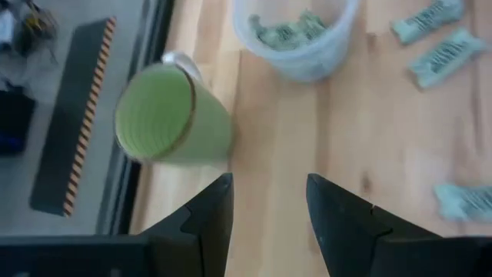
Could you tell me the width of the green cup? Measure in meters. 0.087 m
